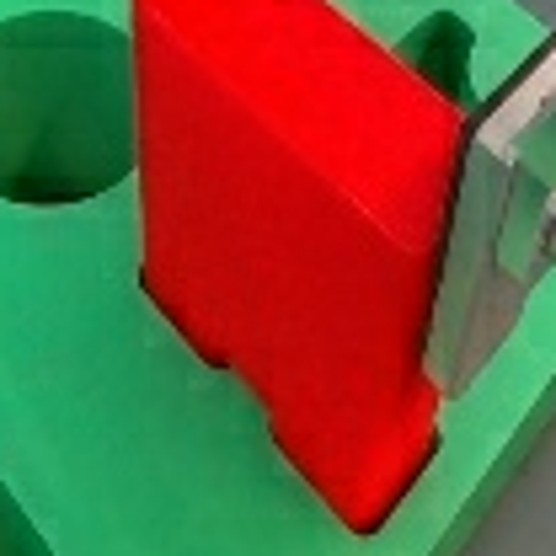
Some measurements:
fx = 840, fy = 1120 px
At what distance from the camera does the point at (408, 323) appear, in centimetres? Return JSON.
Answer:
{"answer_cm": 13}
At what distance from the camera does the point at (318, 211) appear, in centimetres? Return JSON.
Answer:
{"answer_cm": 13}
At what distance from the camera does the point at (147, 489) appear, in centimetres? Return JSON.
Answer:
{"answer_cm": 15}
